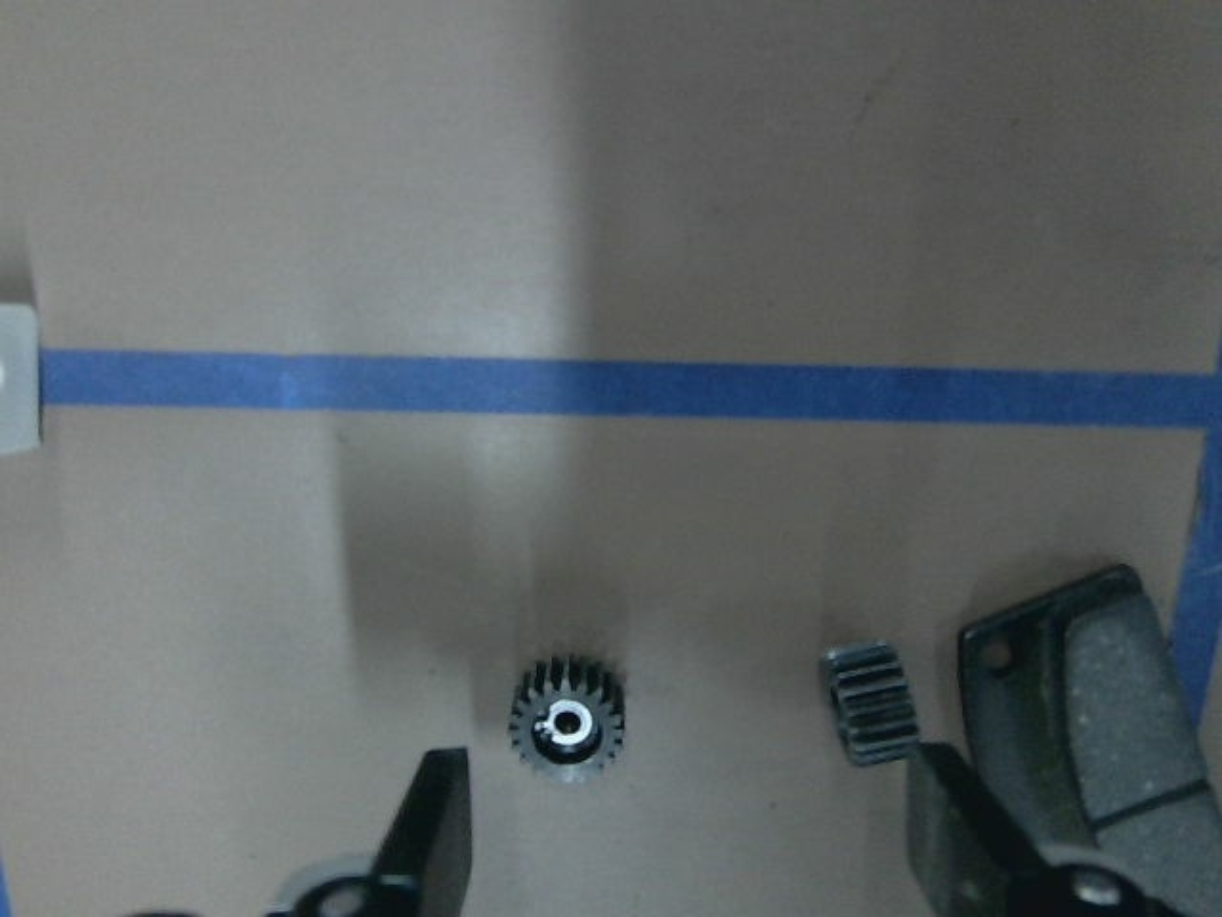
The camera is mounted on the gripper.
Is the small dark toothed bearing gear at [566, 717]'s width under 0.01 metres?
A) Yes B) No
-> B
Estimate the camera's range to the small dark toothed bearing gear at [566, 717].
A) 0.297 metres B) 0.528 metres C) 0.940 metres D) 0.167 metres
-> D
What depth would a depth sensor at the camera report for the small dark ribbed bearing gear at [863, 673]?
A) 0.169 metres B) 0.399 metres C) 0.259 metres
-> A
How long is the small dark ribbed bearing gear at [863, 673] physically?
A) 0.012 metres B) 0.044 metres C) 0.023 metres
-> C
